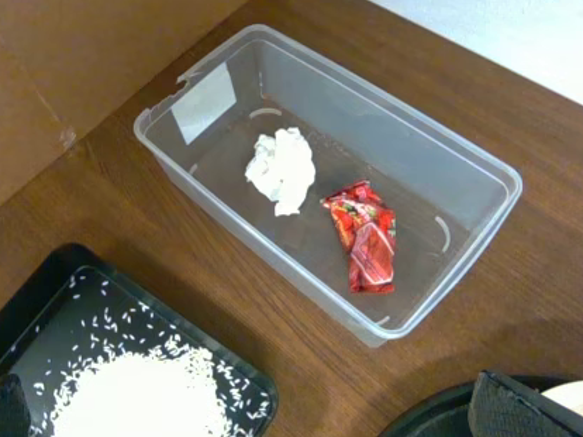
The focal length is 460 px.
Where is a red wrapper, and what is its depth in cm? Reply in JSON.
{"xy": [362, 217], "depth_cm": 45.0}
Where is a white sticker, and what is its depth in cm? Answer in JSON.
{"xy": [210, 99], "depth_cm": 50.2}
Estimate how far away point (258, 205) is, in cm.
50.1
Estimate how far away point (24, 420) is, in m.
0.095
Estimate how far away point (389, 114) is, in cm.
44.2
